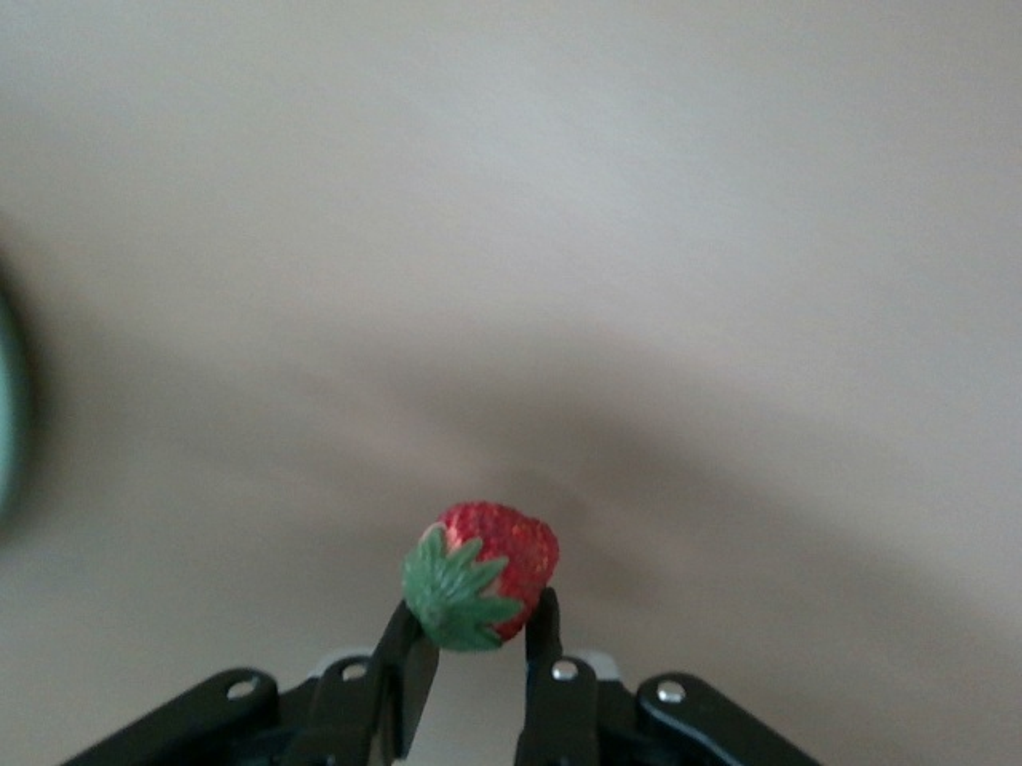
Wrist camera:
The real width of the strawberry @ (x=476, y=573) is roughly 31 millimetres.
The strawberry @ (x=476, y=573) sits 137 millimetres from the camera.
